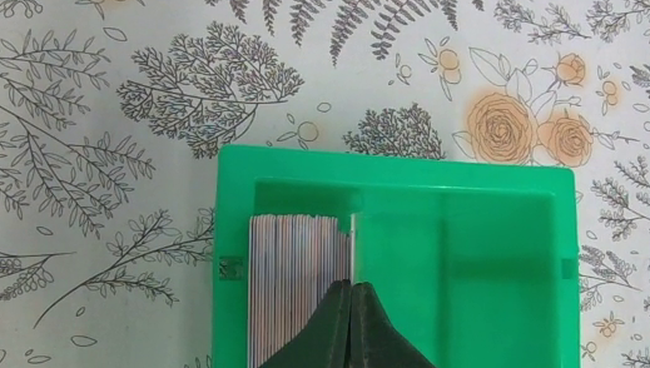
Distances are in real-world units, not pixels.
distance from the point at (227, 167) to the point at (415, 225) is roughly 11.4 cm
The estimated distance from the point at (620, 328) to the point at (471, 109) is 14.0 cm.
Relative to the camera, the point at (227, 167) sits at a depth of 15.4 cm.
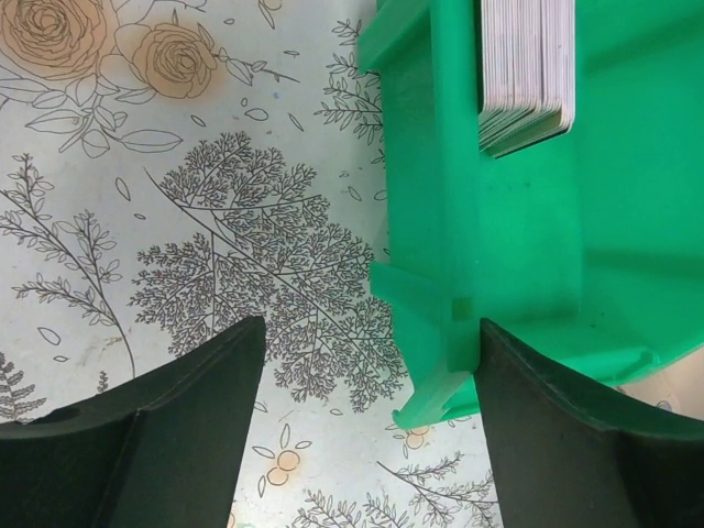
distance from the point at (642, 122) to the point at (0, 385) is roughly 26.6 cm
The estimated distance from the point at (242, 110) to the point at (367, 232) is 7.0 cm.
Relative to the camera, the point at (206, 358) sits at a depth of 11.0 cm.
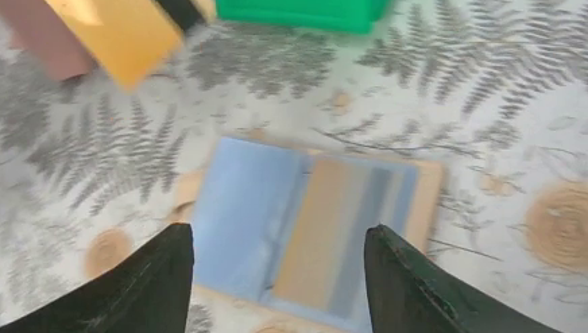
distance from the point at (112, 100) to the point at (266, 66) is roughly 13.6 cm
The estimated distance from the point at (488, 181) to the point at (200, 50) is 23.6 cm.
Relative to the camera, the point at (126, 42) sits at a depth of 21.7 cm.
